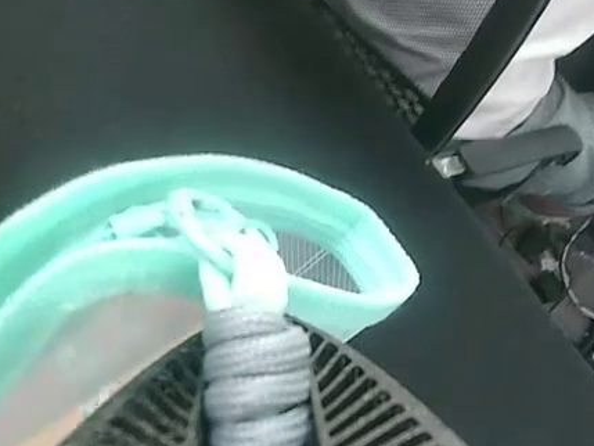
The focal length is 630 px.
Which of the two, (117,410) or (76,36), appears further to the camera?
(76,36)

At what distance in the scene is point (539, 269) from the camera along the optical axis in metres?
1.392

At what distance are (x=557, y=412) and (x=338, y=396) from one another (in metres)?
0.384

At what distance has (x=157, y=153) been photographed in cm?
39.2

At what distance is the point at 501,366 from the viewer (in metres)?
0.431

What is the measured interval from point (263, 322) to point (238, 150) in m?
0.319

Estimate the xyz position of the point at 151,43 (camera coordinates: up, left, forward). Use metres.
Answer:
(0.121, 0.098, 0.432)

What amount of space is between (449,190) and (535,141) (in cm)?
32.0

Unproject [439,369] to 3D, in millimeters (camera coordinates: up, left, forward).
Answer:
(-96, -93, 407)

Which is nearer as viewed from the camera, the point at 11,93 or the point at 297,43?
the point at 11,93

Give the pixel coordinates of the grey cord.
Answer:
[252, 432]

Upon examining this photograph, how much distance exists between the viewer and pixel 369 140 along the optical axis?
476mm

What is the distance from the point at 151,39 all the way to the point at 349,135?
15.4 cm

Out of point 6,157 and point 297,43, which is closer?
point 6,157

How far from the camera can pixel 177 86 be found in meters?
0.423

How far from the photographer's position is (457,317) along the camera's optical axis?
0.433 meters

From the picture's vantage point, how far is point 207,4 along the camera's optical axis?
47.1 cm

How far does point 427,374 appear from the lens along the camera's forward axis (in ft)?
1.316
